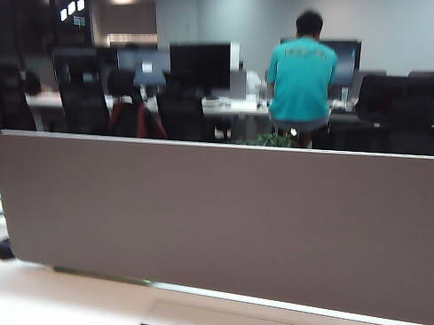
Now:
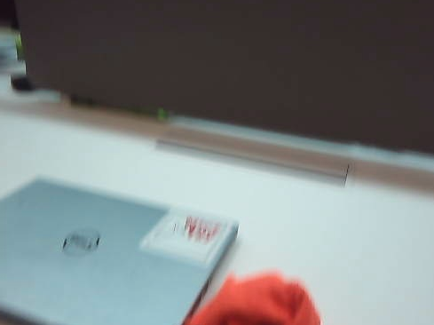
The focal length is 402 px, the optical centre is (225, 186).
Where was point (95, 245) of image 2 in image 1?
out of view
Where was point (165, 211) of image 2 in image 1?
out of view
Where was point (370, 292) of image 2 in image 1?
out of view
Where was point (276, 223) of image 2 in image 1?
out of view
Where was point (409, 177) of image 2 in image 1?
out of view
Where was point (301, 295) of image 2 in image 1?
out of view
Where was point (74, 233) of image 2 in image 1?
out of view
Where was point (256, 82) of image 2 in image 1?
[236, 255]
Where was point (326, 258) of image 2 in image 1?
out of view
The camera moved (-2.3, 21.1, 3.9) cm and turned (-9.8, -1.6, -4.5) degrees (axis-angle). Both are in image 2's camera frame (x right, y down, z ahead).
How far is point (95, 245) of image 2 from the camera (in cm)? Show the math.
Same point in image 1: out of view, so can't triangulate
Depth ≈ 47.3 cm
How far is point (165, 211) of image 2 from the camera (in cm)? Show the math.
Same point in image 1: out of view, so can't triangulate
Depth ≈ 54.6 cm
